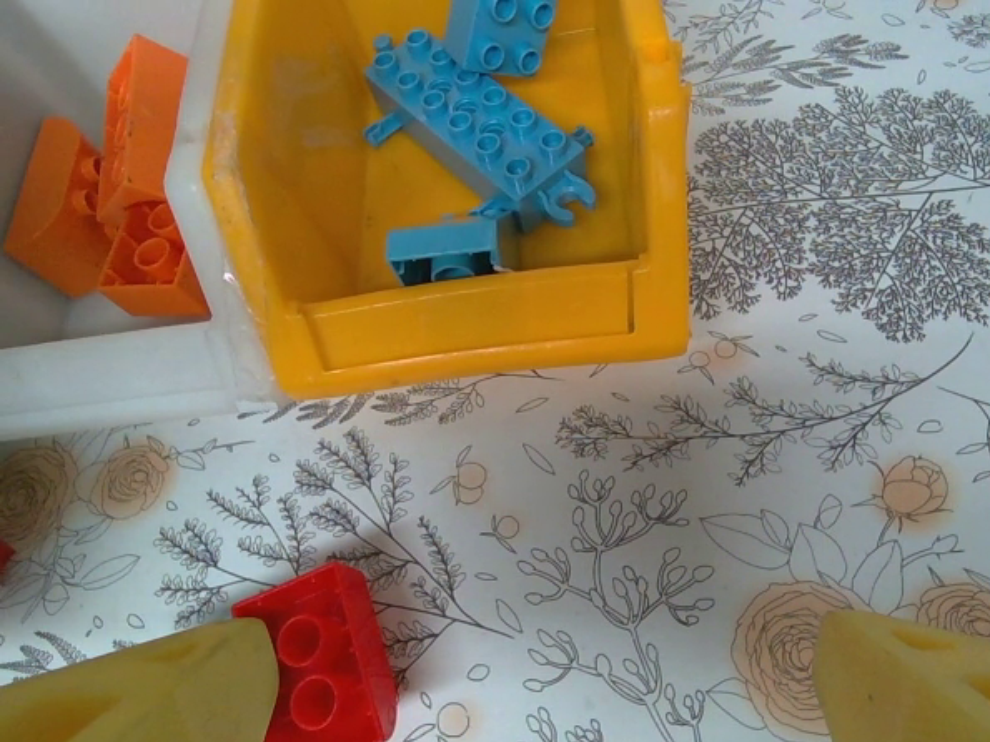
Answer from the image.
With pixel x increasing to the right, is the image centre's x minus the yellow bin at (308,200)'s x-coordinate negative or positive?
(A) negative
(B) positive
(B)
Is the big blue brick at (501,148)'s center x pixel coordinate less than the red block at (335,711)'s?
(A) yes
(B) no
(B)
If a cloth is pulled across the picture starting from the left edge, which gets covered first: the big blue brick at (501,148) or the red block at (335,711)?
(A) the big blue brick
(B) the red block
(B)
